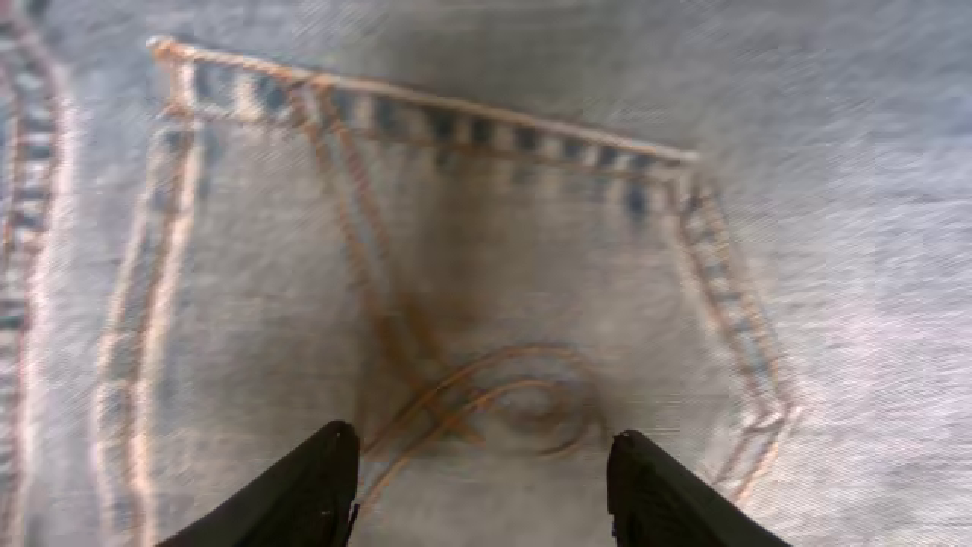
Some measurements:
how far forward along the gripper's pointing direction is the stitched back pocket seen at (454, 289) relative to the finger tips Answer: Roughly 1.9 centimetres
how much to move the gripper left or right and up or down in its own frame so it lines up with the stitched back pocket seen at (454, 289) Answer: 0.6 centimetres to the left, 2.5 centimetres up
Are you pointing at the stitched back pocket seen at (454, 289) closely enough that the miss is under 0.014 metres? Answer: No
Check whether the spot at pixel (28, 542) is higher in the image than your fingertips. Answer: No
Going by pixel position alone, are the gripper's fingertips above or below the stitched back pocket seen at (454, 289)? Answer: Below
